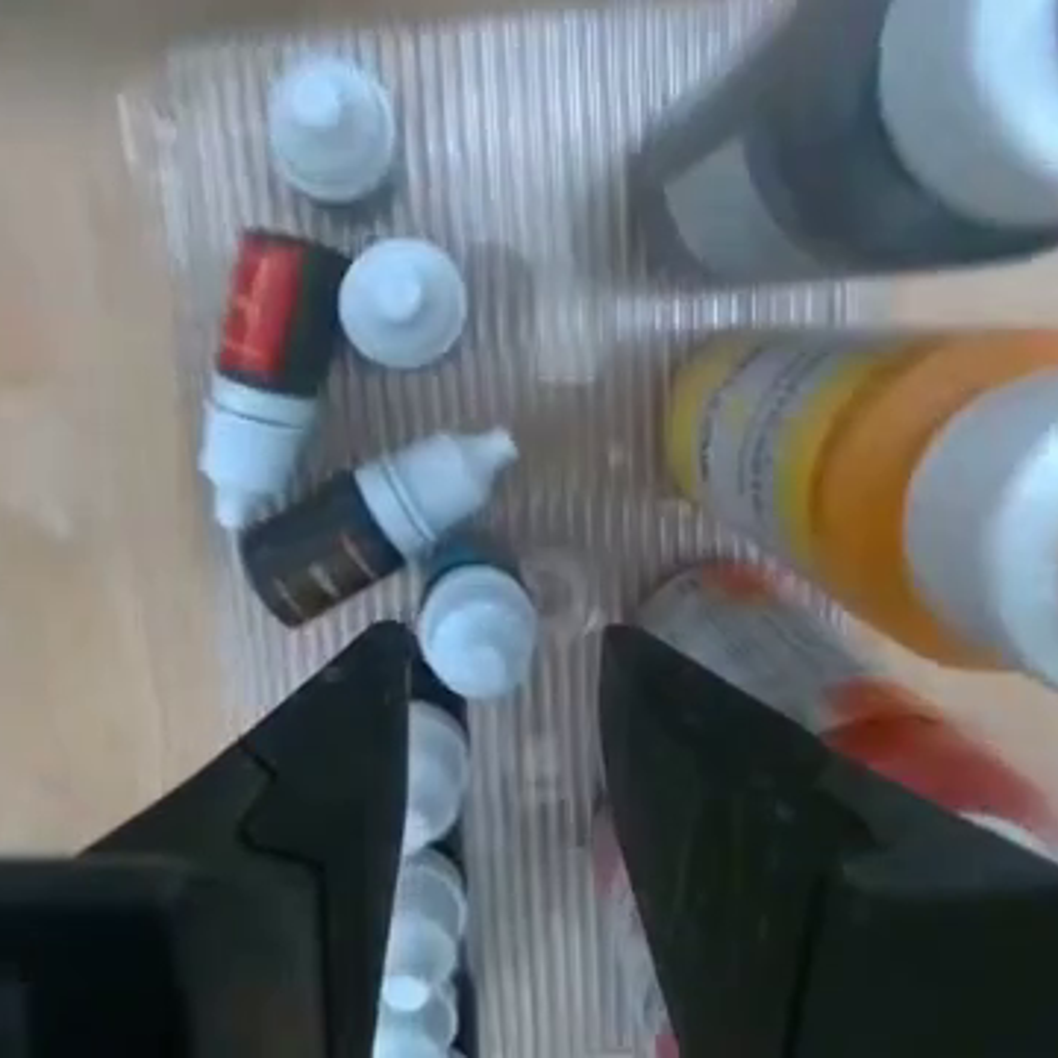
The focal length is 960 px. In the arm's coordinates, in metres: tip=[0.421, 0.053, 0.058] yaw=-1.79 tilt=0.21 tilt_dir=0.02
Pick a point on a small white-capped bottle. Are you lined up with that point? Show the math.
Small white-capped bottle: at (474, 615)
Where the gripper would land: (496, 624)
Offset right in the picture ≈ -0.003 m
Offset up in the picture ≈ 0.001 m
Picture right, in the arm's axes = (cos(yaw), sin(yaw)) = (cos(-1.79), sin(-1.79)) = (-0.217, -0.976)
Picture up, in the arm's axes = (-sin(yaw), cos(yaw)) = (0.976, -0.217)
Move = offset right × picture right + offset up × picture up = -0.003 × (-0.217, -0.976) + 0.001 × (0.976, -0.217) = (0.002, 0.003) m
New position = tip + move = (0.421, 0.053) + (0.002, 0.003) = (0.423, 0.056) m
Distance to move = √(0.002² + 0.003²) = 0.004 m
Lined up (within 0.02 m)? 0.004 < 0.02, so yes
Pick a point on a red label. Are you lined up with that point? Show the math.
Red label: at (263, 298)
Where the gripper would land: (496, 624)
Offset right in the picture ≈ -0.036 m
Offset up in the picture ≈ 0.047 m
Picture right, in the arm's axes = (cos(yaw), sin(yaw)) = (cos(-1.79), sin(-1.79)) = (-0.217, -0.976)
Picture up, in the arm's axes = (-sin(yaw), cos(yaw)) = (0.976, -0.217)
Move = offset right × picture right + offset up × picture up = -0.036 × (-0.217, -0.976) + 0.047 × (0.976, -0.217) = (0.054, 0.025) m
New position = tip + move = (0.421, 0.053) + (0.054, 0.025) = (0.475, 0.078) m
Distance to move = √(0.054² + 0.025²) = 0.060 m
Lined up (within 0.02 m)? 0.060 ≥ 0.02, so no
